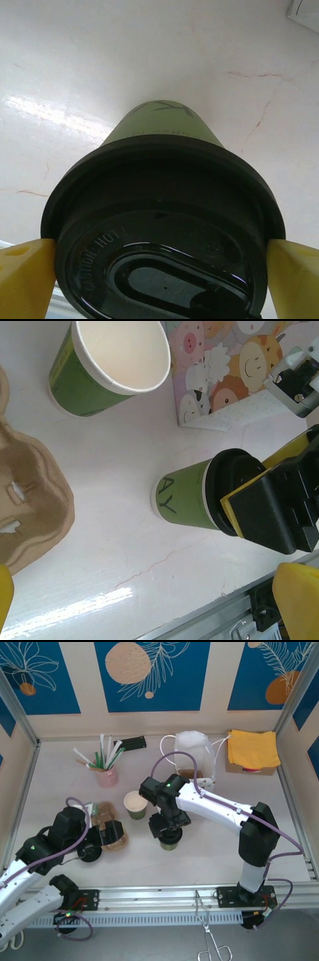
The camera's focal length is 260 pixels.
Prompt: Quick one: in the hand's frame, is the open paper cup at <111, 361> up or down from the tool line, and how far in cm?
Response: 6.6 up

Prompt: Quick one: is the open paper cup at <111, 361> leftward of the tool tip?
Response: Yes

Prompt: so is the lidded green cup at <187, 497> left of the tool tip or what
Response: No

